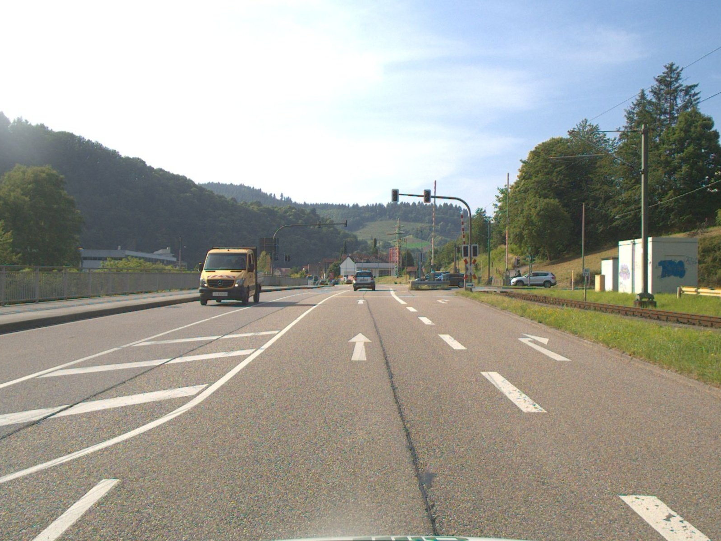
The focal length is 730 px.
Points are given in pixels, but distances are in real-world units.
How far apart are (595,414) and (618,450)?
1411 millimetres

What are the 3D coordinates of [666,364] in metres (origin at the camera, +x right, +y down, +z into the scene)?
(4.45, 1.30, 10.52)

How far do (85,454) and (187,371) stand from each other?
178 inches

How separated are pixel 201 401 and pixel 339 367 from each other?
3120 mm

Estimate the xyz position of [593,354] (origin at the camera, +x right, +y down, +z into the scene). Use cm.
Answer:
(403, 138, 1252)

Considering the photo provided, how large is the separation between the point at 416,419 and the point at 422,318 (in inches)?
549

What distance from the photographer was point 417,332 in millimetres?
16562

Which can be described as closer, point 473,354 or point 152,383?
point 152,383

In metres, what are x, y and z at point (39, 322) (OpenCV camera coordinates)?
(-7.91, 1.21, 18.07)

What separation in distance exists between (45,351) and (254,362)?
3.93 meters

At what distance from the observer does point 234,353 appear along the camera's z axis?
12.6 m

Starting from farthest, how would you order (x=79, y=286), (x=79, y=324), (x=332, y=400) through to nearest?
(x=79, y=286), (x=79, y=324), (x=332, y=400)

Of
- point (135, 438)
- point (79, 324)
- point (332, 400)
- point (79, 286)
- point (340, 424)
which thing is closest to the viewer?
point (135, 438)

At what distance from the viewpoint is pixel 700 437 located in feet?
21.1

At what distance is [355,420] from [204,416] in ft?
4.94

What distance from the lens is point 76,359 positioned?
11475 millimetres

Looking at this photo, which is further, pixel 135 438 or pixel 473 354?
pixel 473 354

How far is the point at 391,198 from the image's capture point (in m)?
45.7

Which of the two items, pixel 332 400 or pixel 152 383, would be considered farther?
pixel 152 383

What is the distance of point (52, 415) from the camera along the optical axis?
718 centimetres

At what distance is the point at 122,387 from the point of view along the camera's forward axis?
29.2ft

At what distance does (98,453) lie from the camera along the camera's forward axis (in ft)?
19.1

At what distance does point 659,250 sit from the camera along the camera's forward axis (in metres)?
38.0
